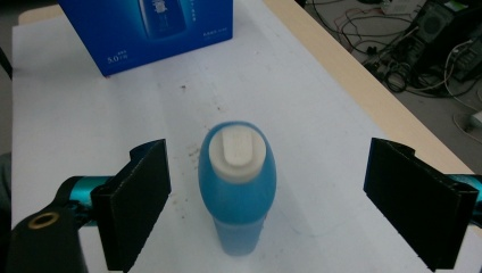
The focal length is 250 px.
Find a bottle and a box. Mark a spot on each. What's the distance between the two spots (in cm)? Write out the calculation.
Bottle: pixel (237, 171), depth ≈ 13.2 cm
Box: pixel (134, 32), depth ≈ 38.8 cm
Gap in the image plane ≈ 24.6 cm
Depth gap = 38.8 − 13.2 = 25.6 cm
Distance = √(gap in the image plane² + depth gap²) = √(24.6² + 25.6²) = 35.5 cm
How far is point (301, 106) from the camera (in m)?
0.402
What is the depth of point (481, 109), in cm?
125.9
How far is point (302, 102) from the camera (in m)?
0.406
